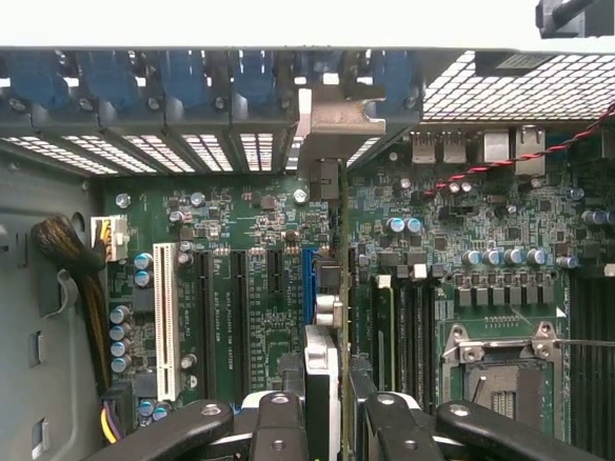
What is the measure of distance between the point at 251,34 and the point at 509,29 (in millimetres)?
59

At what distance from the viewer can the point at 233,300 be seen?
23.6 cm

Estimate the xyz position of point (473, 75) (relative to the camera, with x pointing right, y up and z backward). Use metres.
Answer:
(0.060, 0.056, -0.152)

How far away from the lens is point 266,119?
0.132 metres

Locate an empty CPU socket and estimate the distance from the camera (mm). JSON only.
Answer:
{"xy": [502, 380], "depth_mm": 248}

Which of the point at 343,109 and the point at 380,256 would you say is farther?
the point at 380,256

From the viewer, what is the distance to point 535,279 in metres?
0.253

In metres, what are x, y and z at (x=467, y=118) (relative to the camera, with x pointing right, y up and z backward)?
(0.079, 0.056, -0.209)

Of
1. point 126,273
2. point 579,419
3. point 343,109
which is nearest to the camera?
point 343,109

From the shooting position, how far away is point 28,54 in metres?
0.109

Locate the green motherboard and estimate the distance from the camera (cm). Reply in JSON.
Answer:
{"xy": [263, 227], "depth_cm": 23.9}

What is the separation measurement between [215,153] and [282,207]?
71 millimetres

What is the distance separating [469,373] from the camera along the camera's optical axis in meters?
0.246

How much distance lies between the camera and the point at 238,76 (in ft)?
0.390

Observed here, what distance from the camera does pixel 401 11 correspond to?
0.307 ft

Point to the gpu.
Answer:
[322,380]

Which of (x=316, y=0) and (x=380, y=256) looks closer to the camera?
(x=316, y=0)

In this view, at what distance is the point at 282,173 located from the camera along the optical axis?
239 millimetres

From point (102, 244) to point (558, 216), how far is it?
0.259 metres
